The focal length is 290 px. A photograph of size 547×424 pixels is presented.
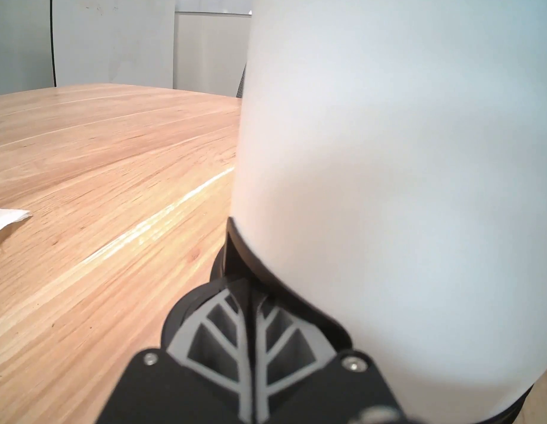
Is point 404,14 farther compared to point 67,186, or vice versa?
point 67,186

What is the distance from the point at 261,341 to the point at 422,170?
0.201 ft

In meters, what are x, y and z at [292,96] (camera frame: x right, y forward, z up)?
(0.005, 0.080, 0.032)

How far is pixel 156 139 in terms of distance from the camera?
369mm

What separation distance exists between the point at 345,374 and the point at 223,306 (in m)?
0.044

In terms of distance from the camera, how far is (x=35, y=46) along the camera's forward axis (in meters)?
1.582

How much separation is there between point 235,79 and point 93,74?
1243mm

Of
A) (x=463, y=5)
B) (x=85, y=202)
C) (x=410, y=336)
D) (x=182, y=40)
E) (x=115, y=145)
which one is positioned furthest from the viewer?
(x=182, y=40)

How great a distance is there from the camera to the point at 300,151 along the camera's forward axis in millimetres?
81

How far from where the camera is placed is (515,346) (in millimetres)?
68

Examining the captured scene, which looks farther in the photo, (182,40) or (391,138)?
(182,40)

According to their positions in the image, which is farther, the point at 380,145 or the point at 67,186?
the point at 67,186

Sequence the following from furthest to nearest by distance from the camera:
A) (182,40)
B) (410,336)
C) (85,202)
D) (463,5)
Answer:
(182,40), (85,202), (410,336), (463,5)

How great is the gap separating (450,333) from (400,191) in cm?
3.9

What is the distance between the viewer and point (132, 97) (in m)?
0.657

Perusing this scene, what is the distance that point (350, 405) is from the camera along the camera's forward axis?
0.056 metres

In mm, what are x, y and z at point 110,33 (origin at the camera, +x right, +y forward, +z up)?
(-1163, 1860, 1307)

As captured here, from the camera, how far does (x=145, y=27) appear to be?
2139 mm

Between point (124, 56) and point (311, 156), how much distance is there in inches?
101.71

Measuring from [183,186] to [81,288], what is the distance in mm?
138

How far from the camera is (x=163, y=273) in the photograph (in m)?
0.151

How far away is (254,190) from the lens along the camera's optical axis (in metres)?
0.099

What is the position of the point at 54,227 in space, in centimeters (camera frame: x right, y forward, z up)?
(-14.4, 16.9, -0.9)
